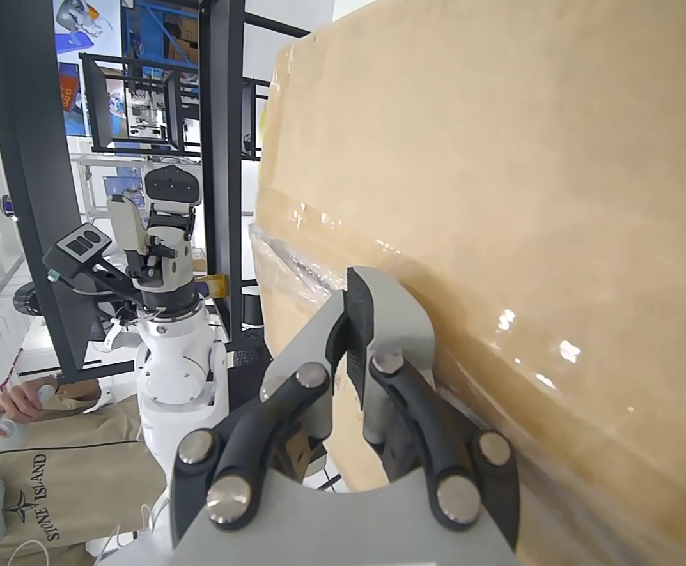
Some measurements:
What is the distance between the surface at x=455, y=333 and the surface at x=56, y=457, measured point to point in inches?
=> roughly 37.2 inches
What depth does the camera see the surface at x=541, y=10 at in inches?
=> roughly 2.7 inches
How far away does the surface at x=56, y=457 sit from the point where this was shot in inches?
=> roughly 26.3 inches
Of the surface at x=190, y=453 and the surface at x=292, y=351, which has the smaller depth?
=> the surface at x=190, y=453
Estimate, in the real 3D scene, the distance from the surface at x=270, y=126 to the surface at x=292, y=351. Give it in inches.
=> roughly 7.2 inches
